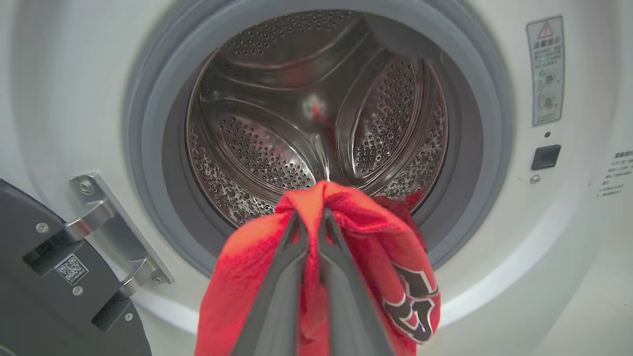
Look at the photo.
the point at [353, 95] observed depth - 18.5 in
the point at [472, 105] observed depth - 6.9 in
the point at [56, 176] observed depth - 7.3 in
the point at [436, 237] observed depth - 9.7 in
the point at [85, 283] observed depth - 7.2 in
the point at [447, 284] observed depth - 10.3 in
